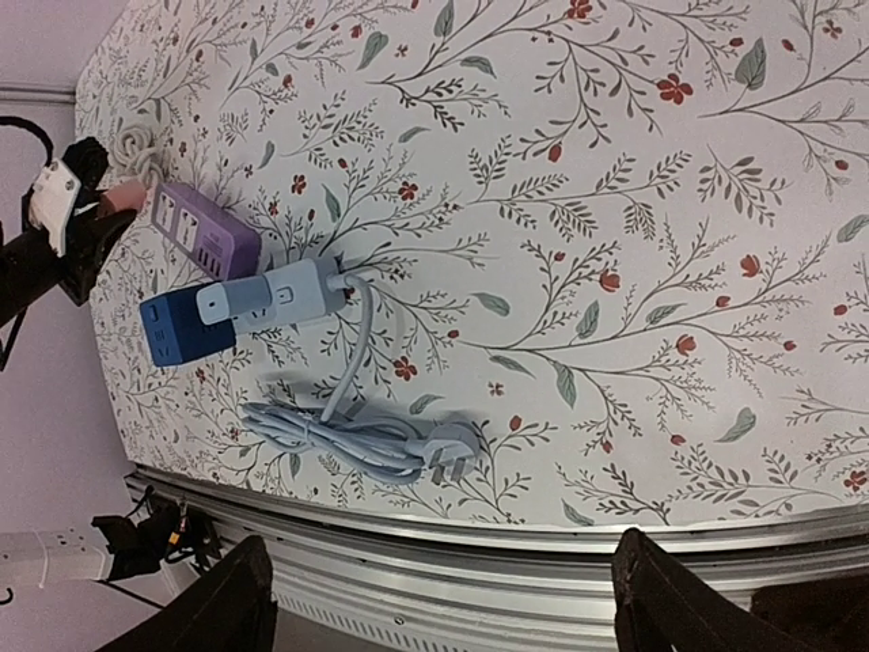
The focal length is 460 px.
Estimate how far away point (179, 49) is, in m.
0.413
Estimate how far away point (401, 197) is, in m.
0.305
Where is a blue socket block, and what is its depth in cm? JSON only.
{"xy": [179, 338], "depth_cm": 32.9}
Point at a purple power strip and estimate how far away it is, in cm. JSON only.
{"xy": [215, 241], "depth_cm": 36.7}
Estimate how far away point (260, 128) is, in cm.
36.3
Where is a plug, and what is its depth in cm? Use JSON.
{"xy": [451, 448], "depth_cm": 29.3}
